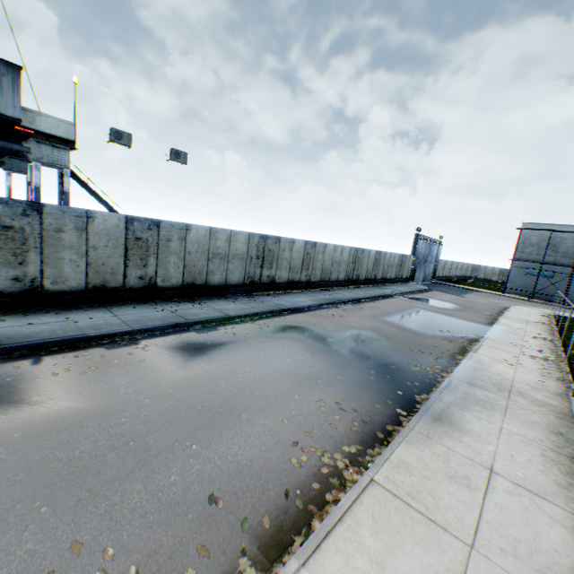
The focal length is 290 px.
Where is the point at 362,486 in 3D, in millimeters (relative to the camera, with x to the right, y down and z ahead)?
(1131, 2977, 4281)

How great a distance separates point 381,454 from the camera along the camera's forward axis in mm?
5016

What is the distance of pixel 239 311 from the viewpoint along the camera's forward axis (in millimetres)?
12484

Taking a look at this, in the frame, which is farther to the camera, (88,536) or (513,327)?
(513,327)

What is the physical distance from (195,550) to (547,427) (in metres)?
7.88

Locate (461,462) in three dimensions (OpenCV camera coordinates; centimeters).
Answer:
(310, 312, 510)

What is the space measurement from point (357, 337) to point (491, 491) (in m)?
7.48

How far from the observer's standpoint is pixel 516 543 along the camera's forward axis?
3742 mm

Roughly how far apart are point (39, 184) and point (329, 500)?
1600 centimetres

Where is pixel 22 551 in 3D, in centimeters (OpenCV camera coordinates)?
(-282, 282, 307)

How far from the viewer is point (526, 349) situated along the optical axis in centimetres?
1312

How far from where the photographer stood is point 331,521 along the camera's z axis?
3674mm

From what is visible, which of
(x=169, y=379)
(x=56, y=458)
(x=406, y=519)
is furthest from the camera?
(x=169, y=379)

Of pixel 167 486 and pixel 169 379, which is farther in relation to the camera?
pixel 169 379

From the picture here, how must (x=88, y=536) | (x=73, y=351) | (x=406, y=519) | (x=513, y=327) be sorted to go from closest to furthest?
(x=88, y=536) < (x=406, y=519) < (x=73, y=351) < (x=513, y=327)

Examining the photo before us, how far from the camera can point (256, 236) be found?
15.8 meters

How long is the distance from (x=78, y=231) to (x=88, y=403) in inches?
266

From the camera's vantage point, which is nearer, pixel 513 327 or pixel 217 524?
pixel 217 524

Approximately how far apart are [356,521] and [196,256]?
1176 cm

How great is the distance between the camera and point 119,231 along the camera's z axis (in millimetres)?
10727

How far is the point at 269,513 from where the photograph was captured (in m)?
3.87

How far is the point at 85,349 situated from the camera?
763 cm

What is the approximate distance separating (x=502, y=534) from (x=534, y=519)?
2.45ft
